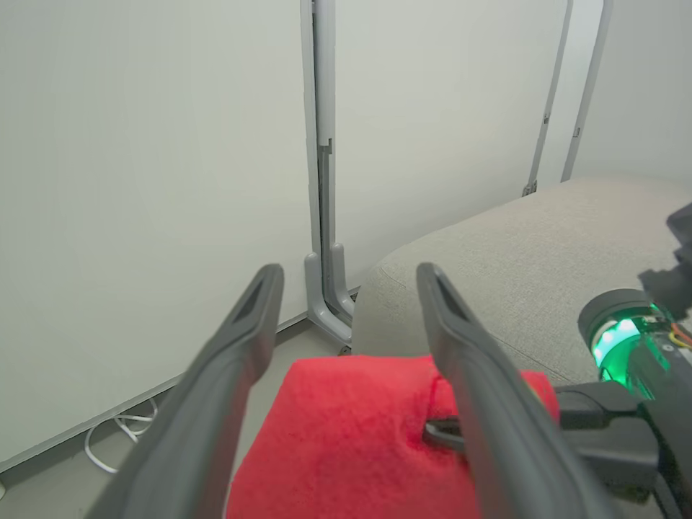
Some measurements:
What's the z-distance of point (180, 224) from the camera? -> 63.2 cm
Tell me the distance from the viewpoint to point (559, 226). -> 65.4 cm
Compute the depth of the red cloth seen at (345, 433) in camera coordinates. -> 14.7 cm
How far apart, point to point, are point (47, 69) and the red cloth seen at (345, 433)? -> 58.4 cm
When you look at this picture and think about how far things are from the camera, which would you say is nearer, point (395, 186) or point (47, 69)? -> point (47, 69)
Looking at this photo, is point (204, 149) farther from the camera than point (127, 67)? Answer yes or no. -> yes
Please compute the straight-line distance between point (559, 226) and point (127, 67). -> 77.4 cm
